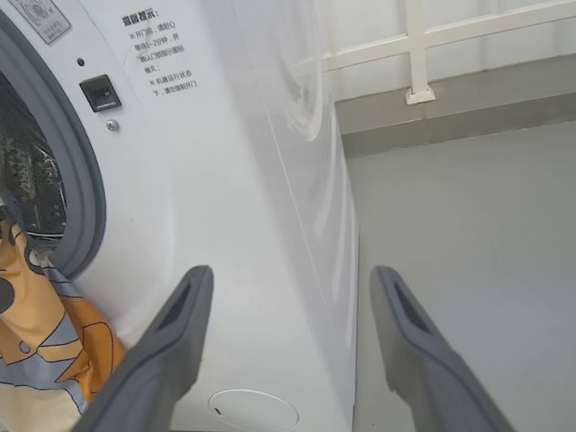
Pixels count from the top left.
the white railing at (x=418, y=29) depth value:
87.2 centimetres
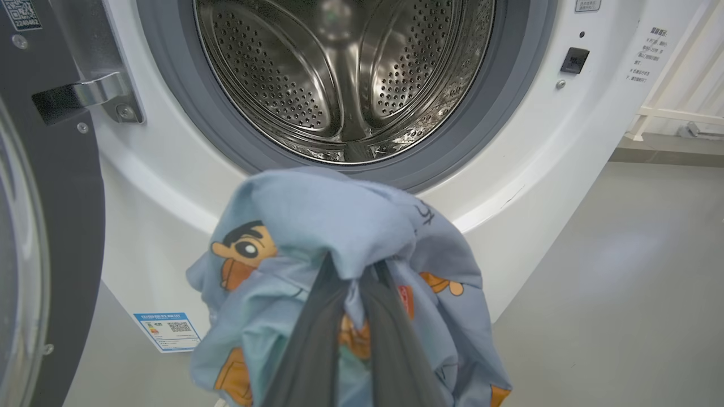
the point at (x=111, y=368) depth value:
38.8 centimetres
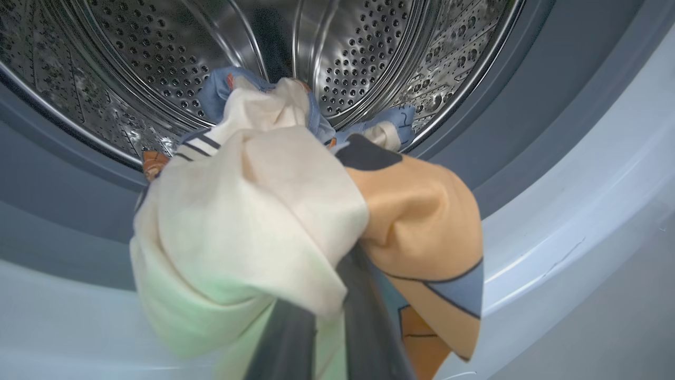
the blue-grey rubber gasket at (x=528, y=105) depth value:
13.2 centimetres
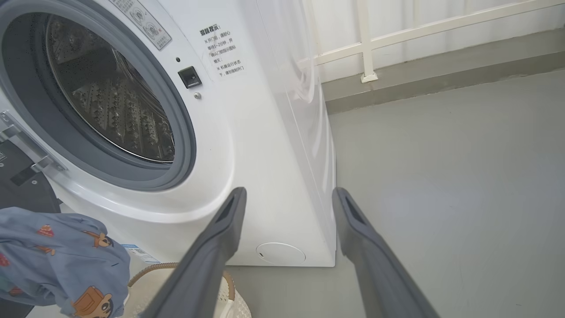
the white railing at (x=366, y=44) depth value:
84.0 centimetres
